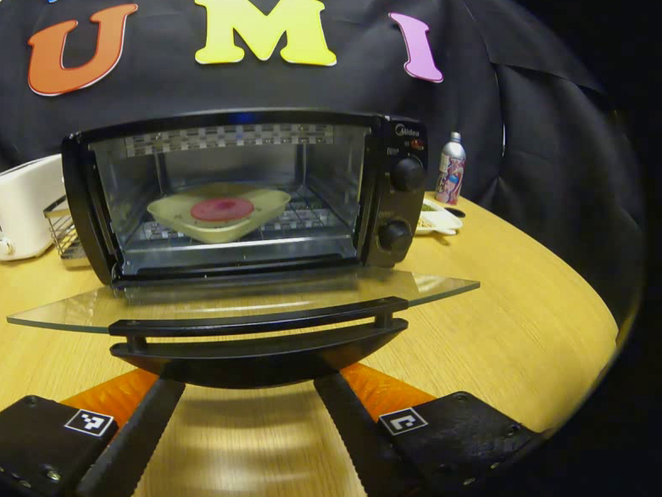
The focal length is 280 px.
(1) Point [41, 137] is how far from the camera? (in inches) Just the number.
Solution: 11.1
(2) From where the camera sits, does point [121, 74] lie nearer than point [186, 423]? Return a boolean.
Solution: False
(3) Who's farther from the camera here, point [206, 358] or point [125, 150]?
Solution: point [125, 150]
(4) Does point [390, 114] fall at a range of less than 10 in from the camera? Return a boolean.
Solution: False
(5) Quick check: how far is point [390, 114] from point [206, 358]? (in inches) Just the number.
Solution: 28.4
